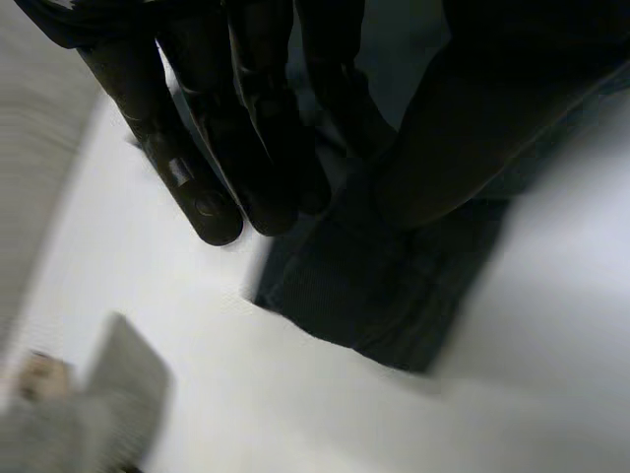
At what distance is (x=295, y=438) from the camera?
24.5cm

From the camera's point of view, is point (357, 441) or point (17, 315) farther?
point (17, 315)

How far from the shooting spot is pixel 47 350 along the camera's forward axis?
504mm

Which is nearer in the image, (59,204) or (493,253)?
(493,253)

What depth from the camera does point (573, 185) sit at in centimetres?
19.5

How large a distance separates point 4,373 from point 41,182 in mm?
298

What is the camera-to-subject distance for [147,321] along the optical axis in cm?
38.2

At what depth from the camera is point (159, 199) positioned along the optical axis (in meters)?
0.444

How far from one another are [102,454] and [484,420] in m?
0.280

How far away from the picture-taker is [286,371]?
0.264 metres

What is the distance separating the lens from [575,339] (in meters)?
0.177

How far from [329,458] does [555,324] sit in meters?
0.146

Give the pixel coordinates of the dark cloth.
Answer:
(375,287)

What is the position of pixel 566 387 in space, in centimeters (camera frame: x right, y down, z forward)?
(11.3, 6.7, 17.3)

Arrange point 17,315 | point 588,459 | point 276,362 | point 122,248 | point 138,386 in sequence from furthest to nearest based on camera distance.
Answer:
point 17,315
point 122,248
point 138,386
point 276,362
point 588,459

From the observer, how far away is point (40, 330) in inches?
21.27

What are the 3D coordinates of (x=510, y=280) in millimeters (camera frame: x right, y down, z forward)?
(101, 21, 200)

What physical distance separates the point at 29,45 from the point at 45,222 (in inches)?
10.66
